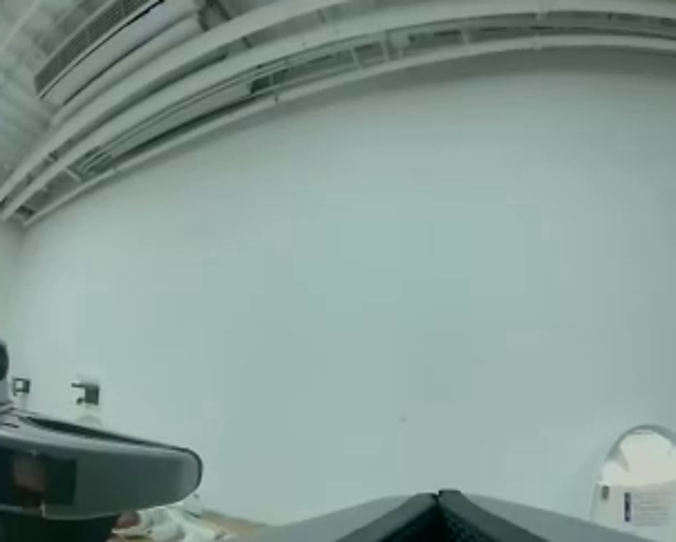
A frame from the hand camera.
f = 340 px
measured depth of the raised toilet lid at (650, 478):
0.53 meters
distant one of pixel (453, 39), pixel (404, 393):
pixel (453, 39)
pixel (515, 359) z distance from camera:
0.86 meters
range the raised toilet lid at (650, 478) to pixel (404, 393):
0.76 meters
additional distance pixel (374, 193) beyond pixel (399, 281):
0.17 meters
